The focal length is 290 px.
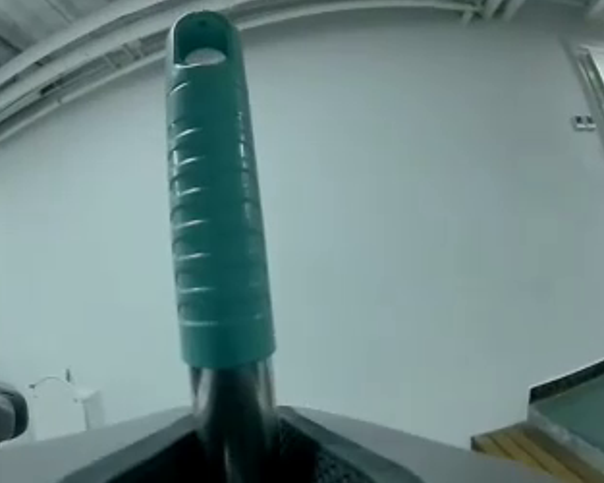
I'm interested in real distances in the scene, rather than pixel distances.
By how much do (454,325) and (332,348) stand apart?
22.97 inches

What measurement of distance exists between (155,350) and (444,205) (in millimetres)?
1596

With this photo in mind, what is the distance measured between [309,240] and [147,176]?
0.921 meters

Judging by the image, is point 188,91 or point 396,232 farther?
point 396,232

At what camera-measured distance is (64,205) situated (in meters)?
1.399

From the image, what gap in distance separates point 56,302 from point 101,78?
137.3 centimetres

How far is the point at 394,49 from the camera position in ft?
4.766

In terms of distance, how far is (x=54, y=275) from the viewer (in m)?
1.353

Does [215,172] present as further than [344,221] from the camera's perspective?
No

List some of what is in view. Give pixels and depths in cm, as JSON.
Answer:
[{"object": "grip", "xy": [217, 225], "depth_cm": 7.3}]

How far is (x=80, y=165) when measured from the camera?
4.675ft

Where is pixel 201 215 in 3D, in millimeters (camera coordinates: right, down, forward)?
(-26, -7, 72)

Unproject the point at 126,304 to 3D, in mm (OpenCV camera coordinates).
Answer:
(-916, 327, 1331)

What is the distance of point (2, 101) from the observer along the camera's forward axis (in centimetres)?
113.8

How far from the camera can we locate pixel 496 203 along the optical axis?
1.355m

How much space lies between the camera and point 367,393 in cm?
126.8

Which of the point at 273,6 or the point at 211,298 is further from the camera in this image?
the point at 273,6

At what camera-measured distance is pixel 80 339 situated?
130.8 cm
